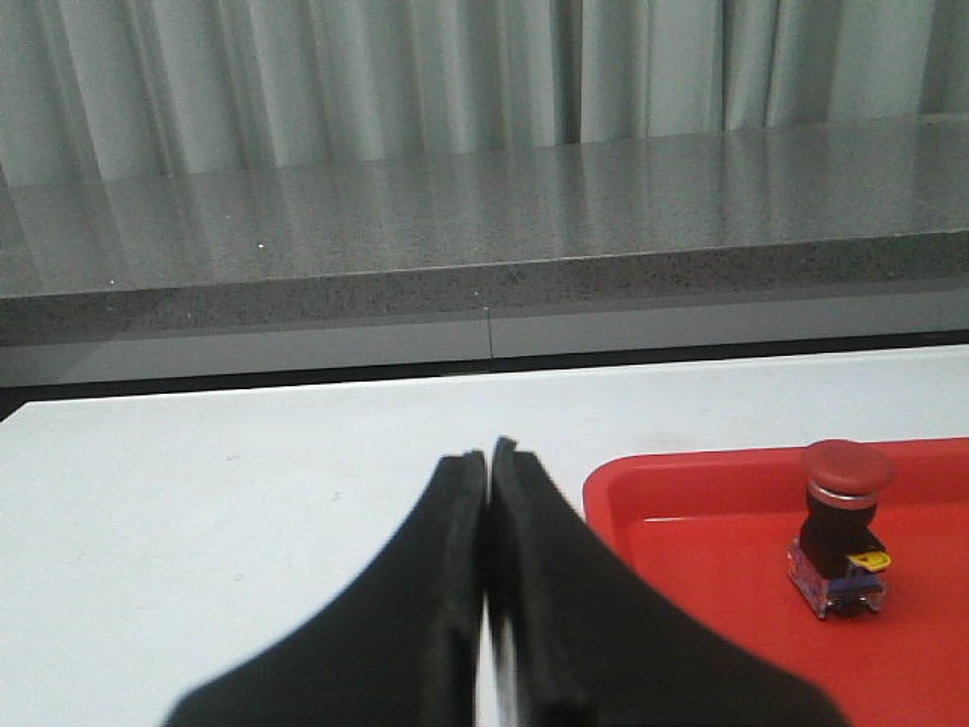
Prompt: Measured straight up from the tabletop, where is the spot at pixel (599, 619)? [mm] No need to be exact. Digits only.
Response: 221

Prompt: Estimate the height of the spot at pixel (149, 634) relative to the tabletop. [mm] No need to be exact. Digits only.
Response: 0

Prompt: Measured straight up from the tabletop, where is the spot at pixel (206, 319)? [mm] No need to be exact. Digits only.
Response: 66

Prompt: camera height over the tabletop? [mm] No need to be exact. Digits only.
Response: 273

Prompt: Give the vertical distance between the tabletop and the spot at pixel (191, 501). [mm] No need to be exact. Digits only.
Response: 0

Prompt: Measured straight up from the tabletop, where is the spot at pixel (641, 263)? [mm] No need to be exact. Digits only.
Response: 89

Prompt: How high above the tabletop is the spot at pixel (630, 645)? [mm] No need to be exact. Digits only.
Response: 222

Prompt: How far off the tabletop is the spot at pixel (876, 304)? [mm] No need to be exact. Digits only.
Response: 37

